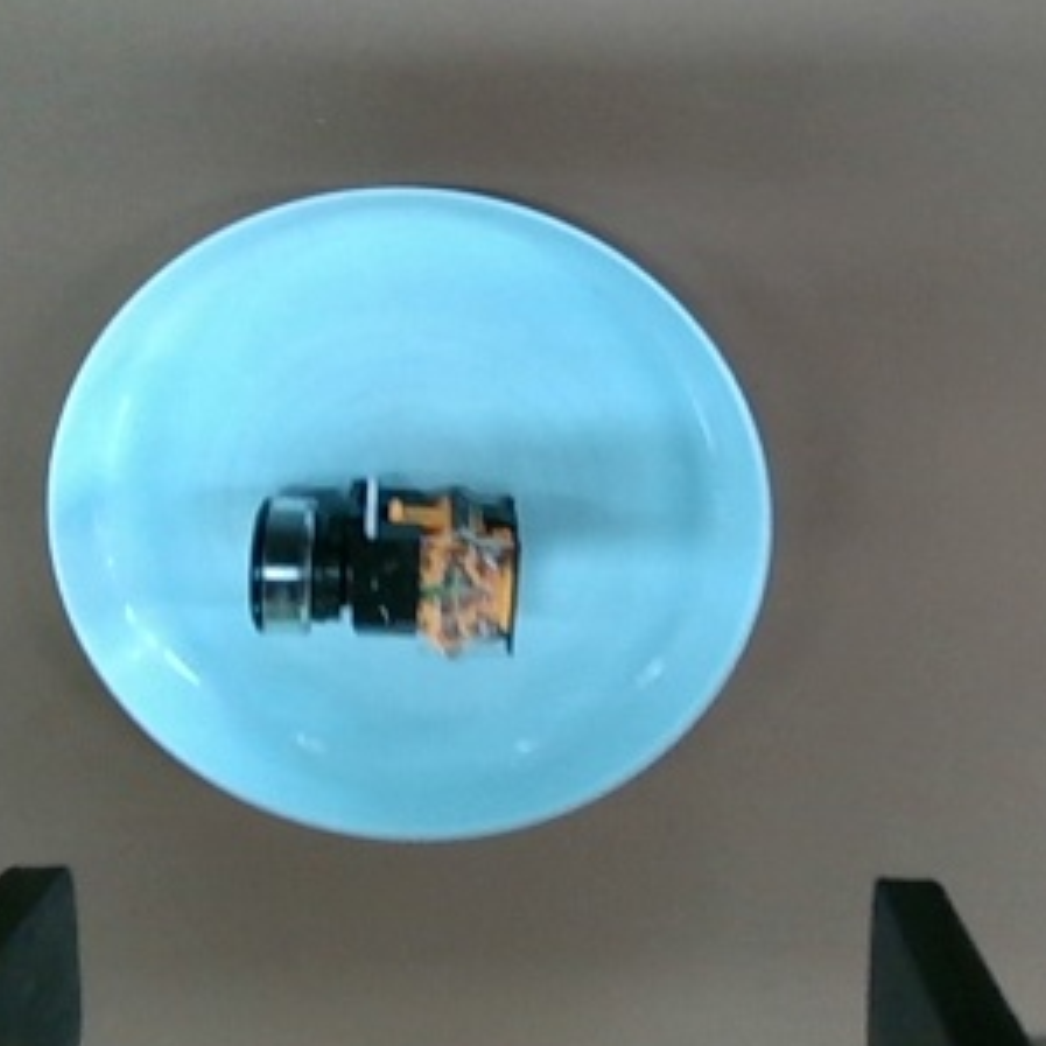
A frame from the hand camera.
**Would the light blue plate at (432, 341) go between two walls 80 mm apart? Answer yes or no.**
no

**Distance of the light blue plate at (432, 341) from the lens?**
about 346 mm

